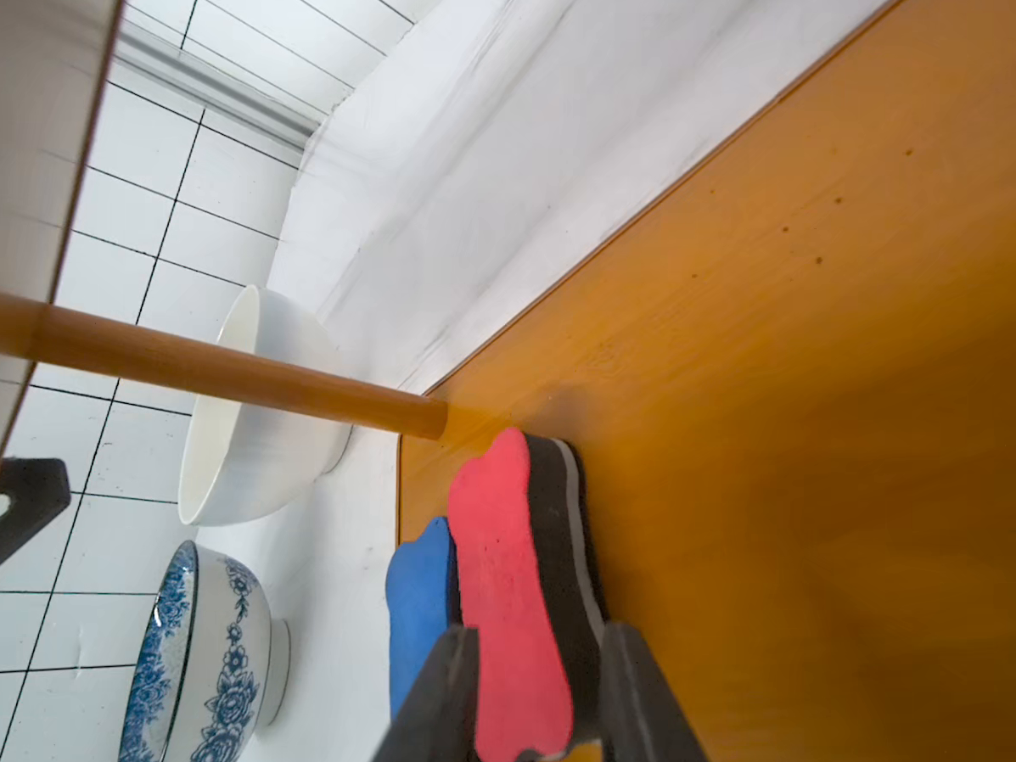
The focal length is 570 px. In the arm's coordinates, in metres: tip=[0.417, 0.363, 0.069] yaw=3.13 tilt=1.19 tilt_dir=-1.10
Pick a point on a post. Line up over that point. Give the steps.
Post: at (239, 372)
Going straight down, the gripper lands at: (706, 662)
Offset right in the image ~ -0.109 m
Offset up in the image ~ 0.076 m
Image right, in the arm's axes = (cos(yaw), sin(yaw)) = (cos(3.13), sin(3.13)) = (-1.000, 0.012)
Image up, in the arm's axes = (-sin(yaw), cos(yaw)) = (-0.012, -1.000)
Move = offset right * image right + offset up * image up = -0.109 * (-1.000, 0.012) + 0.076 * (-0.012, -1.000) = (0.108, -0.077) m
Goal = tip + move = (0.417, 0.363) + (0.108, -0.077) = (0.525, 0.286) m
Length of the move = sqrt(0.108**2 + (-0.077)**2) = 0.133 m
Already lined up (within 0.02 m)? 0.133 >= 0.02, so no
